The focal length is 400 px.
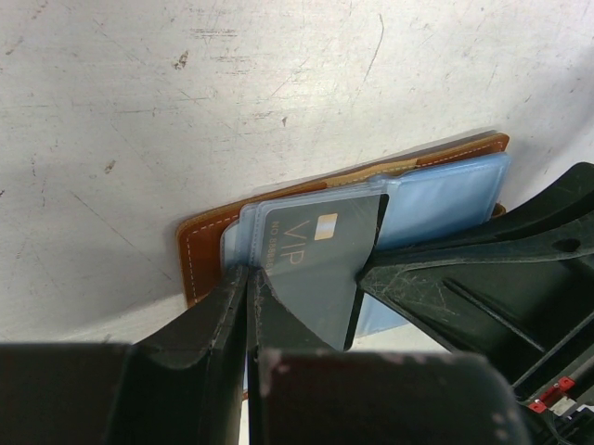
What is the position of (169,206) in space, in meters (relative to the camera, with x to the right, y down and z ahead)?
(-0.039, -0.005, 0.121)

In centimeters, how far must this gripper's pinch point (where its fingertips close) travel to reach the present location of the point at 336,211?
4.1

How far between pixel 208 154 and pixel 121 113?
28mm

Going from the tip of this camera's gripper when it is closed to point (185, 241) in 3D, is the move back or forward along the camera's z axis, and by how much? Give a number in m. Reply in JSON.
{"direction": "back", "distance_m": 0.019}

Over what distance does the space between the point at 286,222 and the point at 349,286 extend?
0.053 meters

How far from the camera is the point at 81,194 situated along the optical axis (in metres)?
0.104

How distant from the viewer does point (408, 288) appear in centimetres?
17.8

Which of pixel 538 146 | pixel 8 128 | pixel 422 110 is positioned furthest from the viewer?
pixel 538 146

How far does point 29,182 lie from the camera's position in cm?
9.4

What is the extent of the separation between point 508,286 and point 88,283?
0.164m

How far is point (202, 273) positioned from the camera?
14.2cm

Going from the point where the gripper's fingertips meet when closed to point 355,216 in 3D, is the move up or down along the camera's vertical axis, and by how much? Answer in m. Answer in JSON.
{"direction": "up", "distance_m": 0.021}

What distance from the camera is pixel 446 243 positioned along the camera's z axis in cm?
18.2

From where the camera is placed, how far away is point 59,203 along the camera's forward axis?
0.102 m

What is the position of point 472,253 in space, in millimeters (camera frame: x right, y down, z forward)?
(72, 13, 173)

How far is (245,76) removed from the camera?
0.368ft

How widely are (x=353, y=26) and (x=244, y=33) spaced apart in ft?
0.120

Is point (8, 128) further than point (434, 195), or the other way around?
point (434, 195)

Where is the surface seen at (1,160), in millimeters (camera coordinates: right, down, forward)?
(-70, -15, 89)

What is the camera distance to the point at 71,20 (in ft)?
0.270

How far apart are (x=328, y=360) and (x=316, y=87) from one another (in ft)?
0.358

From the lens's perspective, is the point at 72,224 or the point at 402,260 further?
the point at 402,260

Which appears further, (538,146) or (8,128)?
(538,146)

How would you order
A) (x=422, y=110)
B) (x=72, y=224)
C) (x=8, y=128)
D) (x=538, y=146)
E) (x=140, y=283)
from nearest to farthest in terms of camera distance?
1. (x=8, y=128)
2. (x=72, y=224)
3. (x=140, y=283)
4. (x=422, y=110)
5. (x=538, y=146)

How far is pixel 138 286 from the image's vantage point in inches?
5.16

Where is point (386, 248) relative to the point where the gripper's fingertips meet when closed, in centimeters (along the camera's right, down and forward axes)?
(5.8, -0.7, 3.3)

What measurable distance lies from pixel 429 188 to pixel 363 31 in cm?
7.4
